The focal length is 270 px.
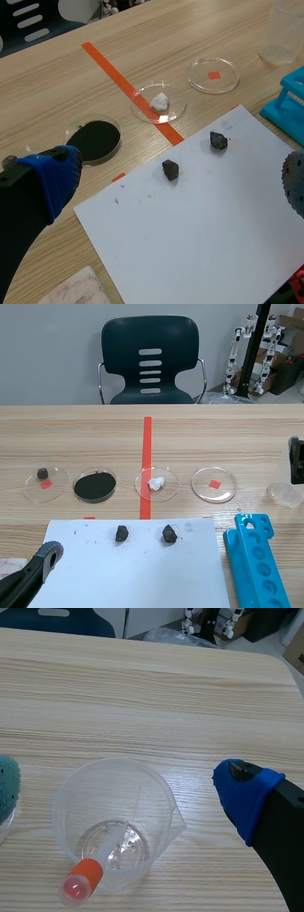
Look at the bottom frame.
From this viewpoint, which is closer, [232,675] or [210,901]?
[210,901]

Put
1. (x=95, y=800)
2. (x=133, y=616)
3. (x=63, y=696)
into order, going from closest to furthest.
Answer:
1. (x=95, y=800)
2. (x=63, y=696)
3. (x=133, y=616)

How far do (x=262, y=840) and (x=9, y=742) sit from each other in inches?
11.04

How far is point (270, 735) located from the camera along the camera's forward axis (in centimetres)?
35.3

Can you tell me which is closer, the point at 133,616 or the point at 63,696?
the point at 63,696

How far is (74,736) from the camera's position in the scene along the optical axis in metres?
0.307

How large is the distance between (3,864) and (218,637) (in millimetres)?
1986

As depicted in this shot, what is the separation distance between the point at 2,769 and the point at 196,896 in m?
0.198

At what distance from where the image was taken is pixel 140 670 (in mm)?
388

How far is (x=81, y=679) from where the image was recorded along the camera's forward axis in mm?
362

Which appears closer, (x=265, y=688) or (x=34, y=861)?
(x=34, y=861)

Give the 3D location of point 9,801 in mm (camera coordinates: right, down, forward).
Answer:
(-57, 16, 104)

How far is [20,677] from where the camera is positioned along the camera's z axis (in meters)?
0.349

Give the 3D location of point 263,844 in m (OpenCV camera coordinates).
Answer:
(0.038, 0.029, 0.093)

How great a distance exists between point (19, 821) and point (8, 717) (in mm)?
135

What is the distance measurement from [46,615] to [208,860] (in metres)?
1.049

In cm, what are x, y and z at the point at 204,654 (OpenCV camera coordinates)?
(8.3, -16.8, 43.2)

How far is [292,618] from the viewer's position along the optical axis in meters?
2.084

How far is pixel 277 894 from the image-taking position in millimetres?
241

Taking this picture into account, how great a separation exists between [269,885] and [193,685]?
0.870 ft

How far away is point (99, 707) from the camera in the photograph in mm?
338

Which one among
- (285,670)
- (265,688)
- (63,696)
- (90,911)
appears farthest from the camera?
(285,670)

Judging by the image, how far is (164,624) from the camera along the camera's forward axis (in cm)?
171.4
